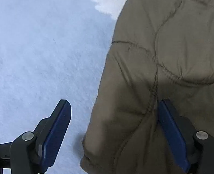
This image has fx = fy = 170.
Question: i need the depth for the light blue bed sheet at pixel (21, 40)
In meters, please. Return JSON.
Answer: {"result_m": 0.222}

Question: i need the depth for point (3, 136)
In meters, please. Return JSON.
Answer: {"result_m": 0.166}

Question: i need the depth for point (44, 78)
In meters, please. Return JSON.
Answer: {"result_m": 0.197}

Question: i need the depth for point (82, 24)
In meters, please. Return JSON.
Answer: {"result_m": 0.233}

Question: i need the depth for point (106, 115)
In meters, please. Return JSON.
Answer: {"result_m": 0.114}

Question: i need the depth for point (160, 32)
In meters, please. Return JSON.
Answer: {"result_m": 0.127}

